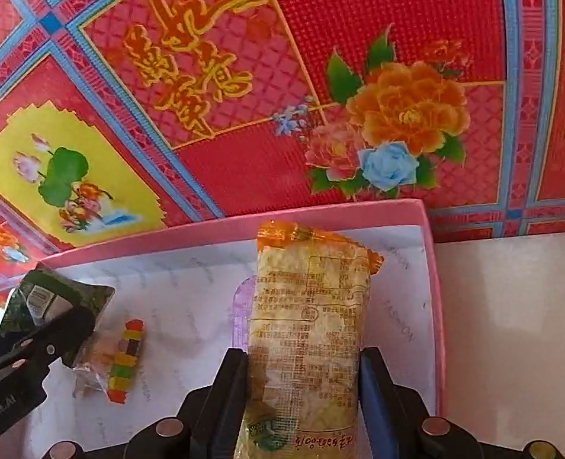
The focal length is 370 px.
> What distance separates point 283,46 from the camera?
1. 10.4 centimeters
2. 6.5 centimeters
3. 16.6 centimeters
1. 10.4 centimeters
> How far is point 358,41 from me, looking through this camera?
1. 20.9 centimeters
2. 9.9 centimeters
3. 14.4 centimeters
2. 9.9 centimeters
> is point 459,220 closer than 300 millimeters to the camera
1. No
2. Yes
2. Yes
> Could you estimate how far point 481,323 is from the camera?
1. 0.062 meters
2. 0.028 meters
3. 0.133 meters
3. 0.133 meters
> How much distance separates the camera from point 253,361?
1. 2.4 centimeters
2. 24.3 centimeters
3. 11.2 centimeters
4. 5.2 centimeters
3. 11.2 centimeters
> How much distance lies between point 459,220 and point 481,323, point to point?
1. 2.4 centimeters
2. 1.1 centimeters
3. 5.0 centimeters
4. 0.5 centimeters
3. 5.0 centimeters
